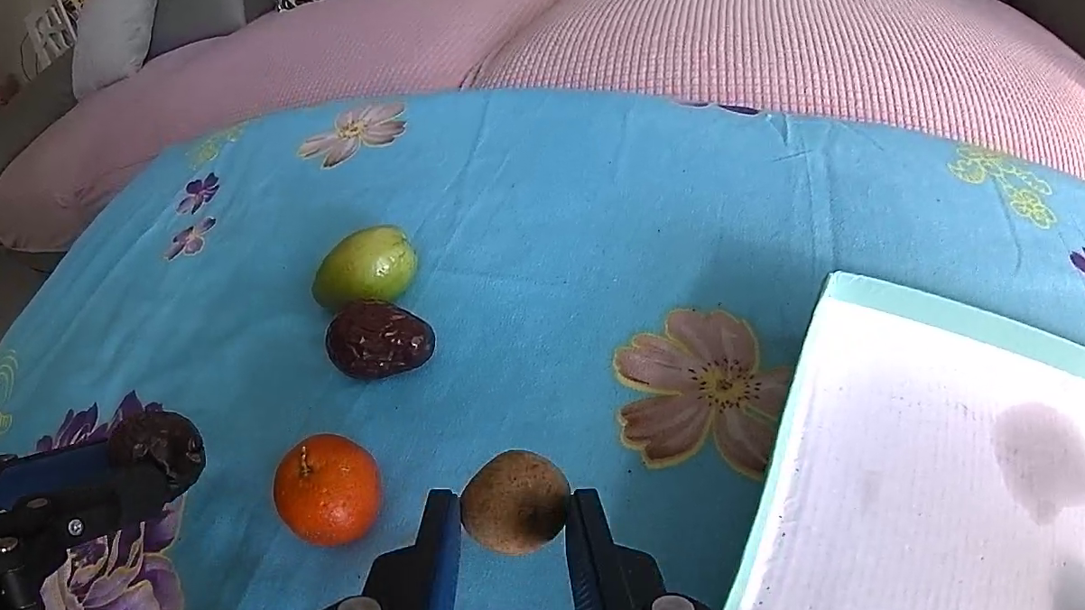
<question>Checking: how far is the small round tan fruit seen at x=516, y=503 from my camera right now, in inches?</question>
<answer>It's 4.7 inches away.</answer>
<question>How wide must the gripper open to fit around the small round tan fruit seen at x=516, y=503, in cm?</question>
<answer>roughly 2.5 centimetres</answer>
